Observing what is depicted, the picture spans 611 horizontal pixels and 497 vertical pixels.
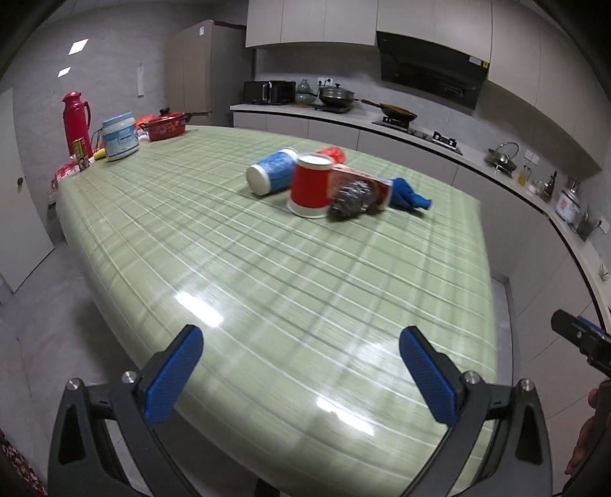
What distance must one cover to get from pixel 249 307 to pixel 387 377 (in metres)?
0.14

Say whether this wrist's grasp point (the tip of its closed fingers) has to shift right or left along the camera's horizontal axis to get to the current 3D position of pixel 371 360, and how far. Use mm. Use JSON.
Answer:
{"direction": "right", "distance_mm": 61}

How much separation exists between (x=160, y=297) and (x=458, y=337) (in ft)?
1.00

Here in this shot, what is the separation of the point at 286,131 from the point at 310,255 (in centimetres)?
183.0

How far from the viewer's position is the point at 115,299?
0.20 meters

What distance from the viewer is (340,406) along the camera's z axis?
14.4 cm

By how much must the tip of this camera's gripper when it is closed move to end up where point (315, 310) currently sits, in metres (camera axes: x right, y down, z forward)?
(0.016, 0.010, 0.078)

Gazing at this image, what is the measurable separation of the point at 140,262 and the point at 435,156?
65.85 inches

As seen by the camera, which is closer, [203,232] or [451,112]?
[203,232]

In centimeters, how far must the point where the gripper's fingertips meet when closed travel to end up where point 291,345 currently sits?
6.0

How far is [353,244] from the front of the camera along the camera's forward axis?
0.929 ft

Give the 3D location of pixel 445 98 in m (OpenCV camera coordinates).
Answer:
(1.206, -1.332, 1.277)

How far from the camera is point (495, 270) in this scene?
1412 mm

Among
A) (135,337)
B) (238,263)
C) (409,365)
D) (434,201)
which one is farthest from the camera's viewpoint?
(434,201)

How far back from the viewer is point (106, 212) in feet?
1.02

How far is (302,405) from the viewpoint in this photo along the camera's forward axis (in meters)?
0.14

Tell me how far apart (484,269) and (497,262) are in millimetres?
1718

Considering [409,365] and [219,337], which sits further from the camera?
[219,337]

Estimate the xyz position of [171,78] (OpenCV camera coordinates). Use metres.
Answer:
(-1.350, -1.944, 1.637)

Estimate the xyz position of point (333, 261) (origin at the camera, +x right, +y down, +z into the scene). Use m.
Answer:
(0.039, 0.001, 0.258)

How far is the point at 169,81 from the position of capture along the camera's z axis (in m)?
1.68

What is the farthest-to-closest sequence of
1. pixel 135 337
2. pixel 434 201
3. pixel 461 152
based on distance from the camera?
pixel 461 152
pixel 434 201
pixel 135 337

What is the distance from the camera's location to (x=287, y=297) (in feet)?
0.71

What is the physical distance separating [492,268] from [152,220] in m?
2.13

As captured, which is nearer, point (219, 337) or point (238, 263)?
point (219, 337)

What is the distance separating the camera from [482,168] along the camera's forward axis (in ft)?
3.64

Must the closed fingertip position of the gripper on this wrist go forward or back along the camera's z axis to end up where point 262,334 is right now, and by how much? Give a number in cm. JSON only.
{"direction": "forward", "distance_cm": 5.4}
